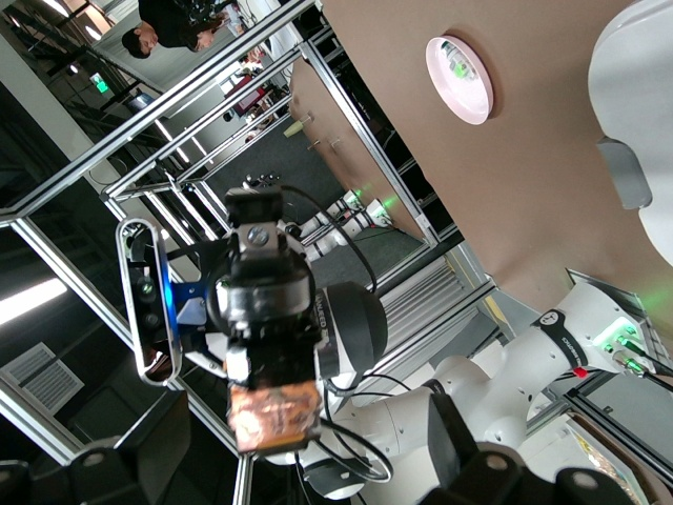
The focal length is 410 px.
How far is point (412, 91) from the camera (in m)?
1.036
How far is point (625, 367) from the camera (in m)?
0.795
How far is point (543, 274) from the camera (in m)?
1.057
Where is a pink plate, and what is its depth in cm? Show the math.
Location: (459, 76)
Edges: (440, 37), (482, 122)
Size in the image = √((482 − 440)² + (122 − 37)²) = 95 px
Physical size ≈ 17.5 cm
Distance from the camera = focal length × physical size / size in the image = 410 × 17.5 / 95 = 75.5 cm
